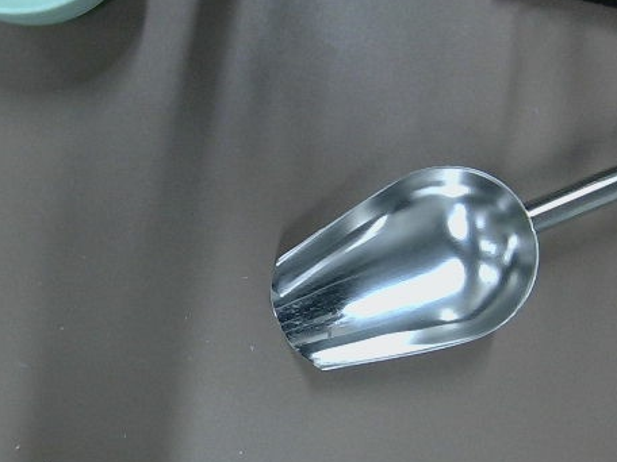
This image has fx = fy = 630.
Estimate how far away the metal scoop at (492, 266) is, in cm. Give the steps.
Actual span ≈ 8.7 cm
Edges: (469, 168), (505, 322)
Span in pixels = √((505 - 469)² + (322 - 168)²) = 158 px
Distance = focal length × actual span / span in pixels = 630 × 8.7 / 158 = 34.7 cm
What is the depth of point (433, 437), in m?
0.380
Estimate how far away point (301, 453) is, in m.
0.379
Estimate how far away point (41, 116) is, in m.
0.380
